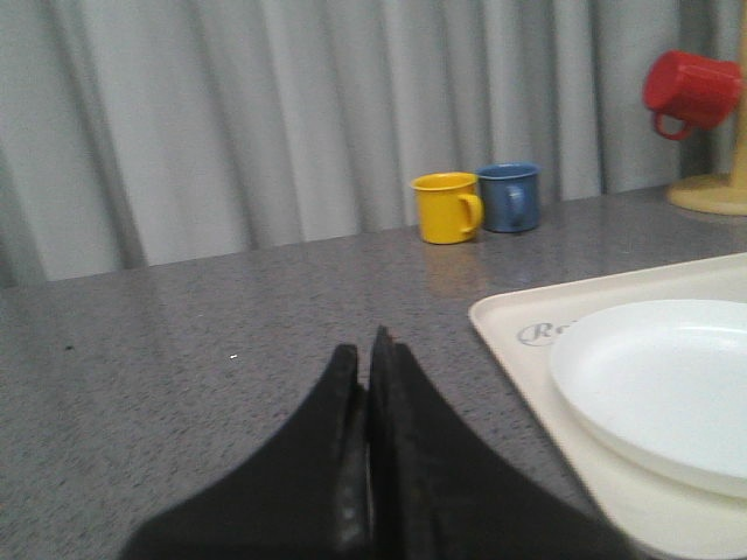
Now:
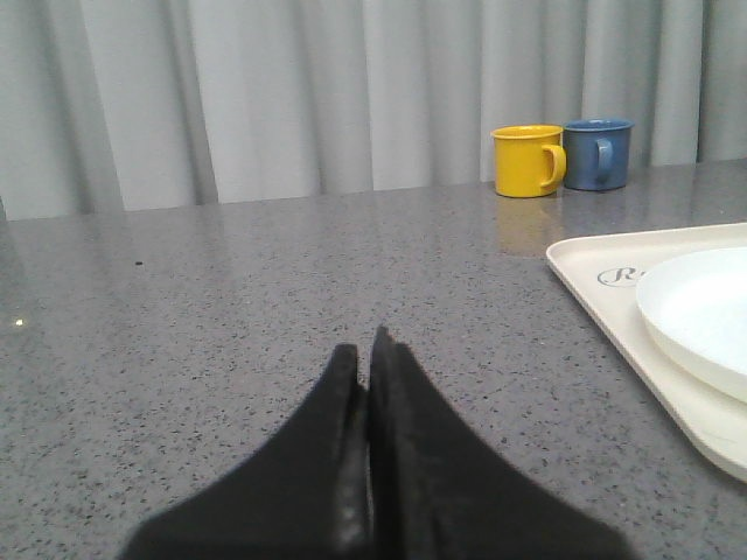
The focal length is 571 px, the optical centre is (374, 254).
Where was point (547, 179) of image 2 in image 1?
[468, 225]
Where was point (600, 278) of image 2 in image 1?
[520, 337]
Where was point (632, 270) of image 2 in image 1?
[548, 325]
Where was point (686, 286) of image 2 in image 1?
[594, 344]
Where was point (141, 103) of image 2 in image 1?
[58, 171]
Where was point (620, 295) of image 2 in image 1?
[538, 355]
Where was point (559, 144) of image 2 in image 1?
[474, 192]
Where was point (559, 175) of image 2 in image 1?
[478, 221]
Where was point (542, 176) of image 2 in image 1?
[462, 224]
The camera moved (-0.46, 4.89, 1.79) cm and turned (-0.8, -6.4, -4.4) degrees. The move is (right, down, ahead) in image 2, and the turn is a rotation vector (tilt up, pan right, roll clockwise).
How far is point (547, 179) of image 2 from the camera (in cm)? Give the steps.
Match in image 1: (468, 225)
Lens distortion: small
Corrected for the turn = (468, 225) rotated by (0.8, 6.4, 4.4) degrees = (537, 226)
Parallax in y = 226 - 179 = 47 px
Pixels from centre = 226 - 254 = -28 px
Depth = (focal length * move down - pixels from centre * move ahead) / parallax = (571 * 4.89 - (-28) * 1.79) / 47 = (2792.19 - (-50.12)) / 47 = 2842.31 / 47 = 60.5 cm
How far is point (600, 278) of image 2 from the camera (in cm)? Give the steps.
Match in image 1: (520, 337)
Lens distortion: small
Corrected for the turn = (520, 337) rotated by (0.8, 6.4, 4.4) degrees = (583, 345)
Parallax in y = 345 - 278 = 67 px
Pixels from centre = 345 - 254 = 91 px
Depth = (focal length * move down - pixels from centre * move ahead) / parallax = (571 * 4.89 - 91 * 1.79) / 67 = (2792.19 - 162.89) / 67 = 2629.3 / 67 = 39.2 cm
